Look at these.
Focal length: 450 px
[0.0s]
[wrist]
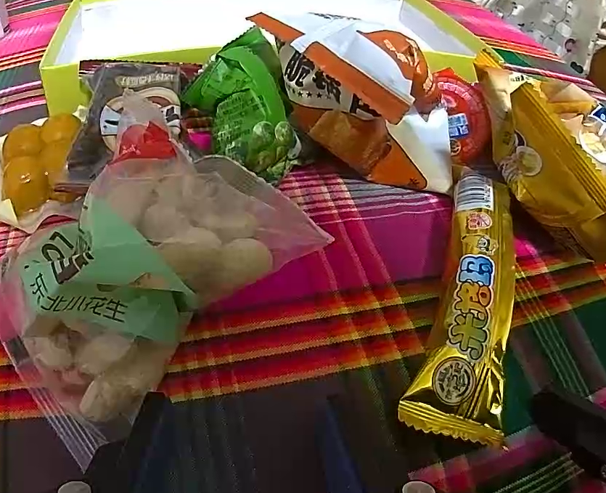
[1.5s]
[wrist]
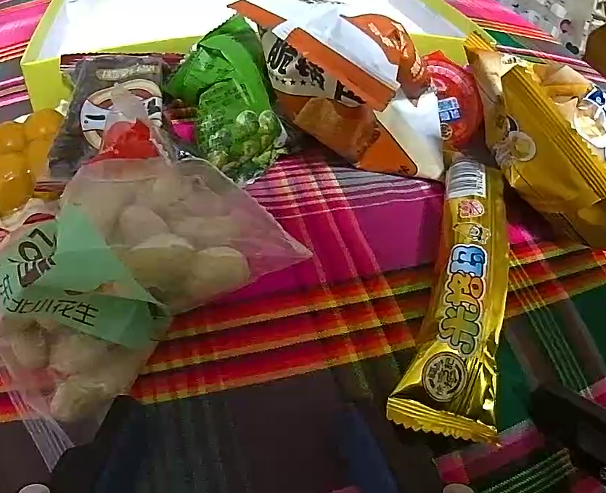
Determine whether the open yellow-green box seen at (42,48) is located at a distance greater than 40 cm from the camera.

no

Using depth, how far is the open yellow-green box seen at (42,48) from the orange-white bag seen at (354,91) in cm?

about 19.4 cm

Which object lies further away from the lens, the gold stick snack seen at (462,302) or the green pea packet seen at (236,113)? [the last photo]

the green pea packet

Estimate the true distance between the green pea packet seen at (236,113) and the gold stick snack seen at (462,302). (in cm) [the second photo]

about 11.0 cm

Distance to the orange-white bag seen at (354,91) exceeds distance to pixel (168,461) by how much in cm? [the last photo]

about 3.2 cm

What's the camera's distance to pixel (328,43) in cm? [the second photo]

about 14.5 cm

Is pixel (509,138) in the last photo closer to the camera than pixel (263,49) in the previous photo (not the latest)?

yes

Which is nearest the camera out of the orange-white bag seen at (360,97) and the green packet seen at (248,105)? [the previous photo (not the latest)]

the orange-white bag

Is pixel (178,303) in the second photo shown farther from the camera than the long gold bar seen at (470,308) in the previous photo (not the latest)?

no

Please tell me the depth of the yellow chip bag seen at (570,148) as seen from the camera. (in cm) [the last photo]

about 13.7 cm

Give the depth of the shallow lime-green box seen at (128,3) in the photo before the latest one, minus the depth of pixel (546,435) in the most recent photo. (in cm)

17.5 cm

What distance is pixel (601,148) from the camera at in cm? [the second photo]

about 13.9 cm

